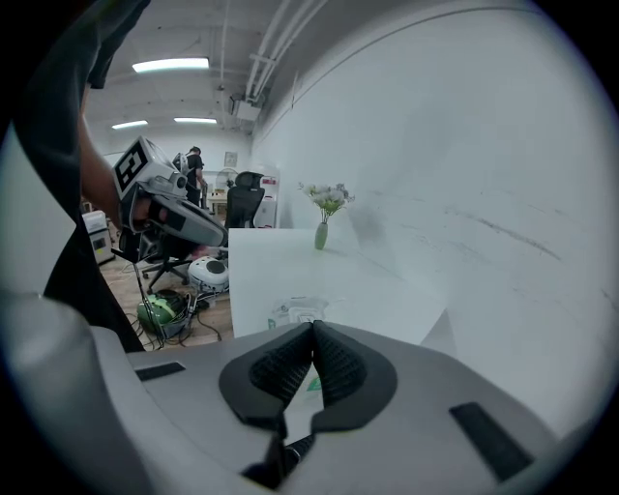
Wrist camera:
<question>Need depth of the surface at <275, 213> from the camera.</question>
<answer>The distance between the lens and the surface at <275, 213> is 220.9 centimetres.</answer>
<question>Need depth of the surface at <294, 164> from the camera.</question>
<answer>The distance between the lens and the surface at <294, 164> is 160.6 centimetres.</answer>
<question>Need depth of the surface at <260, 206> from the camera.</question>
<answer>The distance between the lens and the surface at <260, 206> is 206.5 centimetres.</answer>
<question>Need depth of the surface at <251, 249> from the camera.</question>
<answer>The distance between the lens and the surface at <251, 249> is 64.1 centimetres.</answer>
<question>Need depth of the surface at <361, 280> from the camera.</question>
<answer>The distance between the lens and the surface at <361, 280> is 54.1 centimetres.</answer>
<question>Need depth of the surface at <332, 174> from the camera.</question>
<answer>The distance between the lens and the surface at <332, 174> is 100.2 centimetres.</answer>
